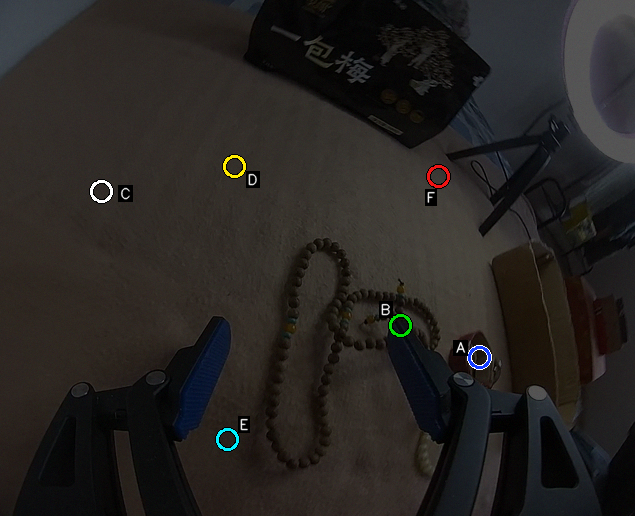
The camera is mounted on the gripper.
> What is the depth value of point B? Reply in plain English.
The distance from the camera to point B is 10.9 centimetres.
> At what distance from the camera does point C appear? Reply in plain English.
Relative to the camera, point C sits at a depth of 12.1 centimetres.
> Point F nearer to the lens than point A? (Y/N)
N
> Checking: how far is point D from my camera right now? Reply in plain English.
Looking through the camera, point D is about 17.5 centimetres away.
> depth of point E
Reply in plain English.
Point E sits 11.3 centimetres from the camera.
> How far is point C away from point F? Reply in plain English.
The distance from point C to point F is 35.0 centimetres.
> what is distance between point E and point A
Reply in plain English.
Straight-line distance, point E to point A: 23.0 centimetres.
